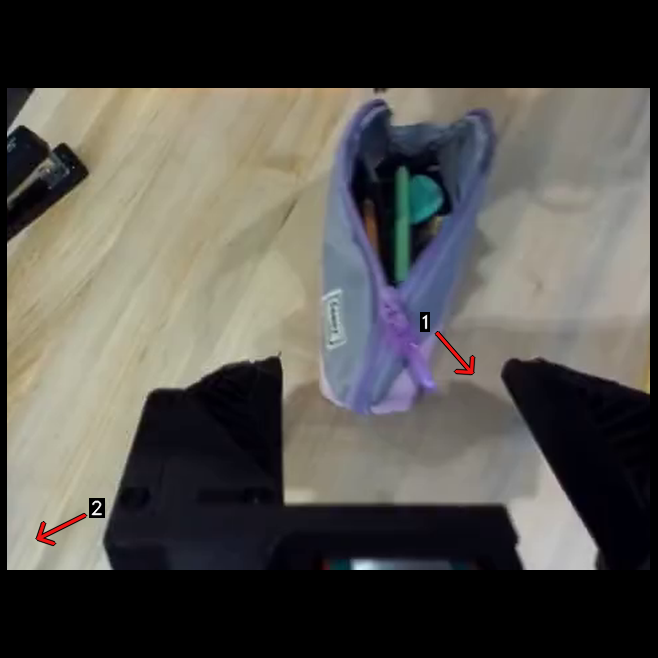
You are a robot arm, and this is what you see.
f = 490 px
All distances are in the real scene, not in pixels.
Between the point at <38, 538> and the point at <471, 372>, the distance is 37.4 centimetres.
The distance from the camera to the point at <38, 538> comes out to 38.1 centimetres.
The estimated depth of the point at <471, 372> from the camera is 38.3 centimetres.
